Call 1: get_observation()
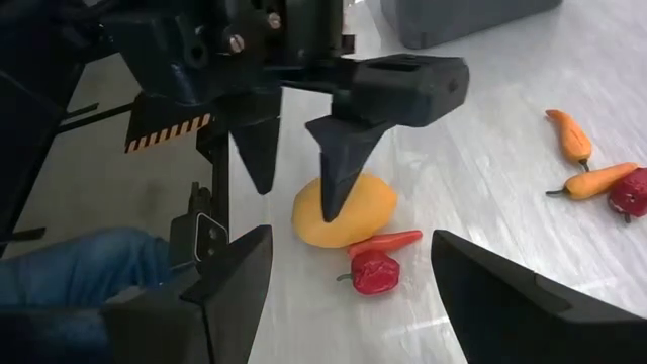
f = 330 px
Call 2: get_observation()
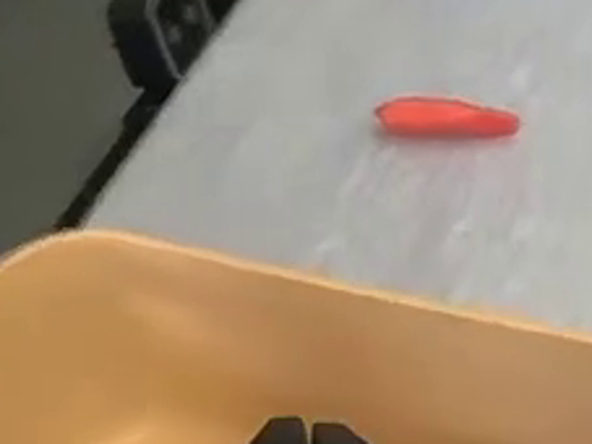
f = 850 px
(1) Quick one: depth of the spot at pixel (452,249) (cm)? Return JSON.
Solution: {"answer_cm": 32.2}
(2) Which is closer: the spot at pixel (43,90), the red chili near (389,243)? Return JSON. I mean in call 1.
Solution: {"answer": "red chili near (389,243)"}
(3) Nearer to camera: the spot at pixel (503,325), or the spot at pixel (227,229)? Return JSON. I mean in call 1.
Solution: {"answer": "spot at pixel (503,325)"}
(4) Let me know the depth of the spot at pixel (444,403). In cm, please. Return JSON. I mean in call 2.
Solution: {"answer_cm": 21.7}
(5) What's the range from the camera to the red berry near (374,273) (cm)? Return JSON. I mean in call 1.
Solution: {"answer_cm": 22.8}
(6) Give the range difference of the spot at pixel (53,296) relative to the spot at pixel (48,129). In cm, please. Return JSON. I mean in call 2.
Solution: {"answer_cm": -164.6}
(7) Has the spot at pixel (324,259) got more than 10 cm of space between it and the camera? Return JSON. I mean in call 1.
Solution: {"answer": true}
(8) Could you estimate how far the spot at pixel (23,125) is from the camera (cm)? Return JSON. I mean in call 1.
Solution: {"answer_cm": 183.5}
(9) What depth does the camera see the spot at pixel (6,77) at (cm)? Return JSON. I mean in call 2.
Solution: {"answer_cm": 207.6}
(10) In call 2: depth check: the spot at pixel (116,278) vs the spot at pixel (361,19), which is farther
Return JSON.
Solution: {"answer": "spot at pixel (361,19)"}
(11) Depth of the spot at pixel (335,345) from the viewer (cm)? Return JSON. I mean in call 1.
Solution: {"answer_cm": 23.3}
